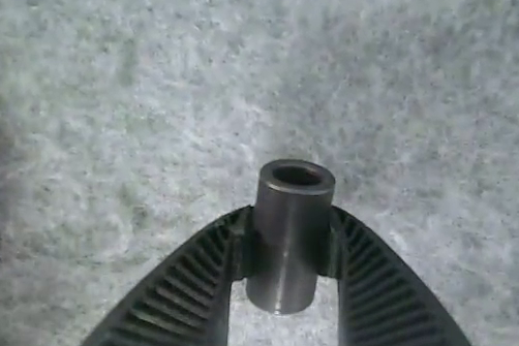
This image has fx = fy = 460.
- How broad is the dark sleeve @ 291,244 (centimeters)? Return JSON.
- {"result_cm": 1.8}
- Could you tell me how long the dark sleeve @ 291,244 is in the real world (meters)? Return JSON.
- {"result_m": 0.040}
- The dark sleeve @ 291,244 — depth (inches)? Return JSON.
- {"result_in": 4.5}
